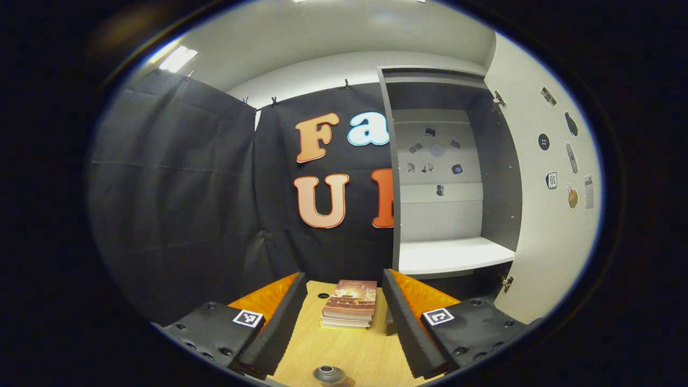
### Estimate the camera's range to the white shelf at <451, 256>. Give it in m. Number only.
0.385

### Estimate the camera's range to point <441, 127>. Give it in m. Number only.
0.617

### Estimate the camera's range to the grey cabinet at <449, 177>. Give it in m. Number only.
0.604

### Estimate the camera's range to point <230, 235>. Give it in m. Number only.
0.725

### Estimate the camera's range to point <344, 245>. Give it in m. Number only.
0.828

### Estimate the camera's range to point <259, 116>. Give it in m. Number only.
1.011

